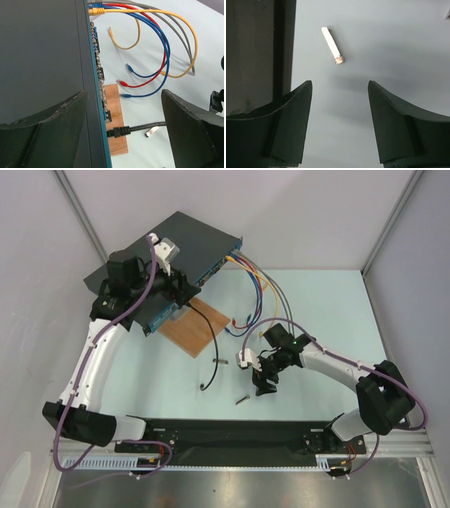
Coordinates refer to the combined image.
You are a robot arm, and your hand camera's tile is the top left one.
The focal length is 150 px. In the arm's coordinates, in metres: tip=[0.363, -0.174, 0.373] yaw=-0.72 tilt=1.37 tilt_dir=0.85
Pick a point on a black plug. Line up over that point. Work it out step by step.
Black plug: at (118, 131)
Going straight down, the gripper lands at: (124, 135)
Error right in the picture ≈ -0.007 m
Error up in the picture ≈ -0.027 m, after correcting for the viewing angle (in raw pixels, the point is above the landing spot)
Picture right, in the arm's axes = (cos(yaw), sin(yaw)) = (cos(-0.72), sin(-0.72)) = (0.752, -0.659)
Picture up, in the arm's axes = (-sin(yaw), cos(yaw)) = (0.659, 0.752)
Move = error right * picture right + error up * picture up = -0.007 * (0.752, -0.659) + (-0.027) * (0.659, 0.752) = (-0.023, -0.016) m
Goal = tip + move = (0.363, -0.174) + (-0.023, -0.016) = (0.340, -0.190) m
Length of the move = sqrt((-0.023)^2 + (-0.016)^2) = 0.028 m
Lined up to begin with (within 0.02 m)? 0.028 >= 0.02, so no
